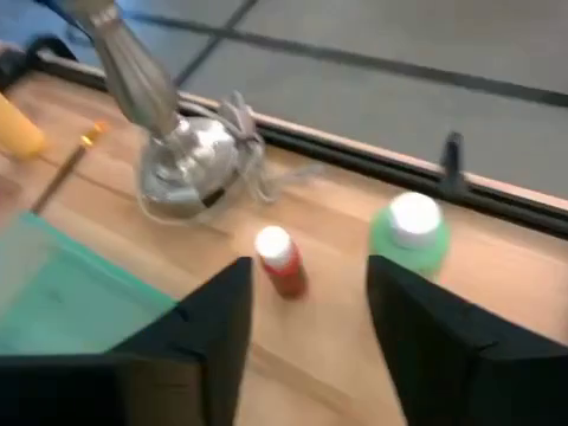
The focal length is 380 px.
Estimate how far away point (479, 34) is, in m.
1.742
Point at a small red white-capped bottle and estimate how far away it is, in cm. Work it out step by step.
Pixel: (277, 250)
Edges: (265, 270), (300, 253)
Size in pixels = √((300 - 265)² + (270 - 253)²) = 39 px
Actual size ≈ 3.3 cm
Depth = focal length × actual size / size in pixels = 380 × 3.3 / 39 = 32.2 cm
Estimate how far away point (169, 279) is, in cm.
41.4
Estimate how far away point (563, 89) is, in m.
1.498
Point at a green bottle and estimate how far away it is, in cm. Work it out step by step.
Pixel: (408, 226)
Edges: (376, 214), (447, 245)
Size in pixels = √((447 - 376)² + (245 - 214)²) = 77 px
Actual size ≈ 4.8 cm
Depth = focal length × actual size / size in pixels = 380 × 4.8 / 77 = 23.7 cm
